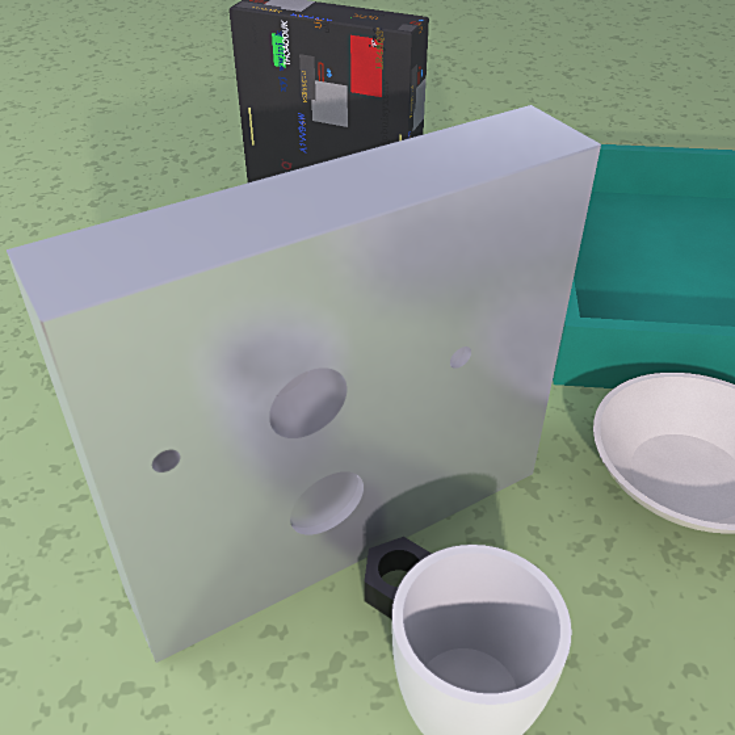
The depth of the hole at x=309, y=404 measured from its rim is 2.2 cm.
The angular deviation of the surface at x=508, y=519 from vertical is 90 degrees.
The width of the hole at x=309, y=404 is 2.7 cm.
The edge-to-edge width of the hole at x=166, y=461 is 0.9 cm.
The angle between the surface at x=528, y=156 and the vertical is 90 degrees.
